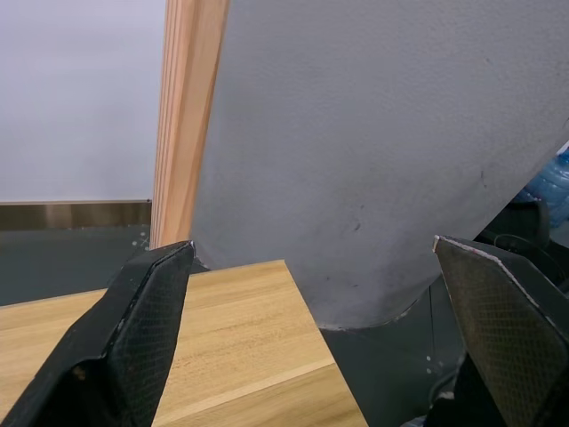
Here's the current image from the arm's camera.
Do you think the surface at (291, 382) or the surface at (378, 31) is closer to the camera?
the surface at (291, 382)

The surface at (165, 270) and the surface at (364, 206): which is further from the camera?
the surface at (364, 206)

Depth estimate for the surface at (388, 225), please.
662 millimetres

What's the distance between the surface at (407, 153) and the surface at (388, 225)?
173 millimetres

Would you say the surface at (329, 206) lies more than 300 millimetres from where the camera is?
yes

